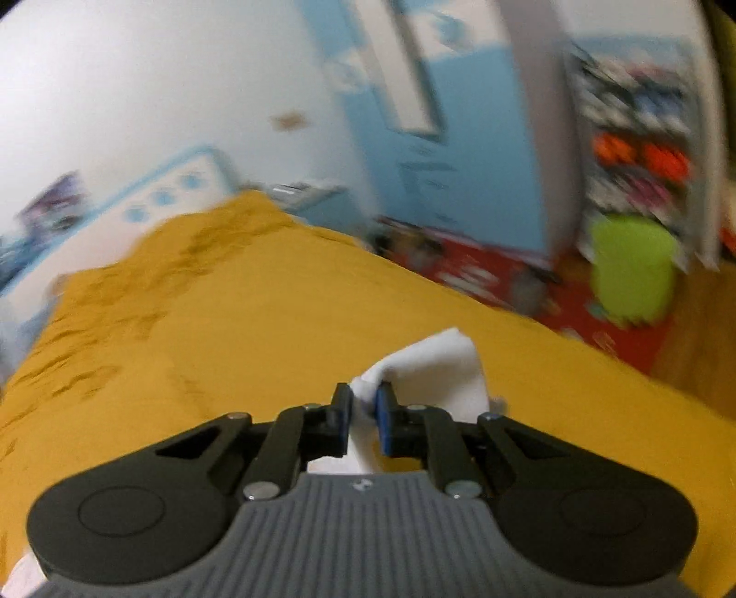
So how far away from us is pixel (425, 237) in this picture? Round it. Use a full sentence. The distance between the lens and pixel (425, 237) is 177 cm.
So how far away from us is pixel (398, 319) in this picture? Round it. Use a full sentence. The distance between the lens and pixel (398, 319) is 45 cm.
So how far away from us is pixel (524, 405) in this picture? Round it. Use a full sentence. The distance between the lens and pixel (524, 405) is 28 cm.
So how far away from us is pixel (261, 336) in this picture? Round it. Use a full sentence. The distance between the lens and pixel (261, 336) is 52 cm.
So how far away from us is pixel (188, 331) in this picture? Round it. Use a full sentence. The distance between the lens and pixel (188, 331) is 64 cm.
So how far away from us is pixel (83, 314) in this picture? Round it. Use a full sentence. The distance between the lens and pixel (83, 314) is 100 cm.
